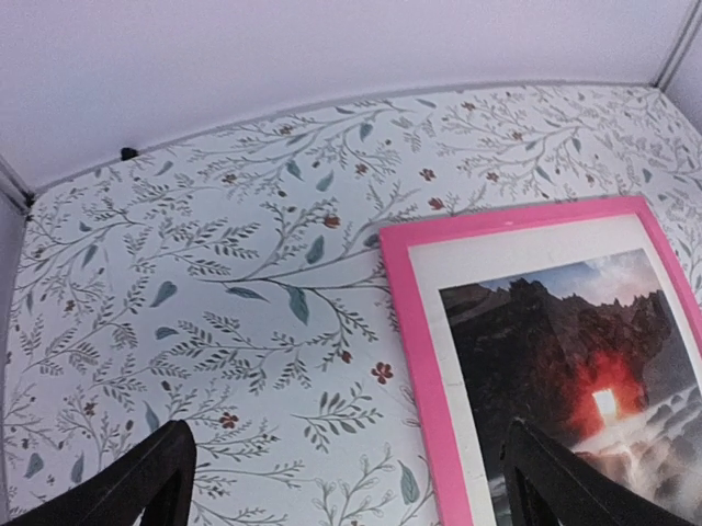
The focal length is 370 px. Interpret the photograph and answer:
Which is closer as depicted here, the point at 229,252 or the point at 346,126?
the point at 229,252

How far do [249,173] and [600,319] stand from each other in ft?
1.267

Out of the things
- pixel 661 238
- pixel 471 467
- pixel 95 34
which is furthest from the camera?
pixel 661 238

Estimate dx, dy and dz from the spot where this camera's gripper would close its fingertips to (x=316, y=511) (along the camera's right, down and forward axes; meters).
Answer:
(-0.023, 0.134, 0.137)

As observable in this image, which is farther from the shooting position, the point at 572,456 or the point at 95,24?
the point at 95,24

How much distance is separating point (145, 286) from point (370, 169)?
259 millimetres

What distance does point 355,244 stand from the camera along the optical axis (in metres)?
0.343

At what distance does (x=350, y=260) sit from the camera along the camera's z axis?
0.335 m

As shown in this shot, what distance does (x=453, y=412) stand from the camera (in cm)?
25.8

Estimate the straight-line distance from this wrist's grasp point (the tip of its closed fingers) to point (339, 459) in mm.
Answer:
186

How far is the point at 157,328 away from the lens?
30.4 cm

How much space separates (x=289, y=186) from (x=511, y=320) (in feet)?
0.826

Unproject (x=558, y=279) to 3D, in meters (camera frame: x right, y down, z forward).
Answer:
(0.199, 0.021, 0.314)

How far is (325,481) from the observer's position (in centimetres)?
24.2

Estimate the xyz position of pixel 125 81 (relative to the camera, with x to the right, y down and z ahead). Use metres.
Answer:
(-0.262, -0.208, 0.355)

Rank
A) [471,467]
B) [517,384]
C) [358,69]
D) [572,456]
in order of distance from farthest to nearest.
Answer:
[358,69] → [517,384] → [471,467] → [572,456]

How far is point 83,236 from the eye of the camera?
1.171 feet

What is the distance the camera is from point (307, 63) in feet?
1.346

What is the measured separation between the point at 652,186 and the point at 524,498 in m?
0.502

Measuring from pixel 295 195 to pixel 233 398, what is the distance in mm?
205

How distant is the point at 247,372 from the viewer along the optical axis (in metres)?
0.286

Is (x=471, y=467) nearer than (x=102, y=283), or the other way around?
(x=471, y=467)

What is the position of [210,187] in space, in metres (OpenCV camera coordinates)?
(-0.149, -0.076, 0.383)

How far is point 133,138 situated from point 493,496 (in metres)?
0.554

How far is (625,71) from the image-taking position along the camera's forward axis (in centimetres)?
51.2

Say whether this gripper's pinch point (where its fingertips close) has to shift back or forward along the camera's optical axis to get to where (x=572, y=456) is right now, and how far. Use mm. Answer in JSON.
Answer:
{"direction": "back", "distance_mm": 26}

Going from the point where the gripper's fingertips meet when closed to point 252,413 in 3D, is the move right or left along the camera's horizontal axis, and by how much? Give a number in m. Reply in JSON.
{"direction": "left", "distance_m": 0.074}
